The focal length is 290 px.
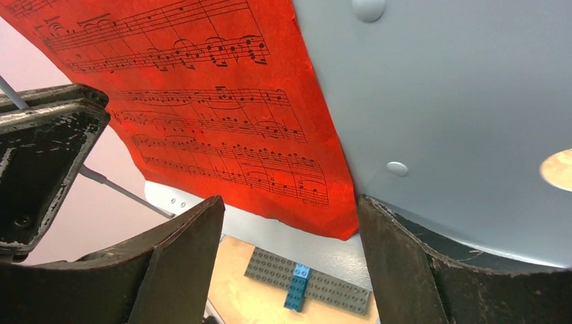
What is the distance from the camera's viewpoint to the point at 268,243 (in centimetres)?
18.4

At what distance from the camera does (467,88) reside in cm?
8.1

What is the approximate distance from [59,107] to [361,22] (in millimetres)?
117

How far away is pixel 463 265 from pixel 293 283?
587 mm

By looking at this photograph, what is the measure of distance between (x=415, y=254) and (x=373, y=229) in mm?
37

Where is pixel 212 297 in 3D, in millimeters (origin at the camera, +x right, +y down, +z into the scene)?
(-191, 319, 709)

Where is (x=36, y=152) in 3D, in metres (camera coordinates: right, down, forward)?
(-0.107, -0.006, 0.121)

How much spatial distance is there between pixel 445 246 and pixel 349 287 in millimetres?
533

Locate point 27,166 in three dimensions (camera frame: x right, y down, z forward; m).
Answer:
(-0.113, 0.000, 0.123)

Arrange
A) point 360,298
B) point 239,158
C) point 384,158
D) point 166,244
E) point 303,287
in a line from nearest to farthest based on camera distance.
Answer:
point 166,244
point 384,158
point 239,158
point 360,298
point 303,287

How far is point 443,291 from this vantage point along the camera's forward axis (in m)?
0.070

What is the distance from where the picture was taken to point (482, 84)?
7.9cm

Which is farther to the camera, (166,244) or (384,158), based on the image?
(384,158)

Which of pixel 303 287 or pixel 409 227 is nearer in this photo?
pixel 409 227

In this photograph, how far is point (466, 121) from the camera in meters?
0.088

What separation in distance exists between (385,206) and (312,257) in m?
0.060

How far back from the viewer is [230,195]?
0.191 metres

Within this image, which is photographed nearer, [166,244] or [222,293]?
[166,244]

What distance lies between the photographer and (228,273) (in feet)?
2.391

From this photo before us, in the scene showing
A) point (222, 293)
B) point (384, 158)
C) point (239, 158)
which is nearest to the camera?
point (384, 158)

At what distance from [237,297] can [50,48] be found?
638 millimetres

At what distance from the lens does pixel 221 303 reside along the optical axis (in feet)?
2.261

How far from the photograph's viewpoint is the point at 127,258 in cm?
7.3
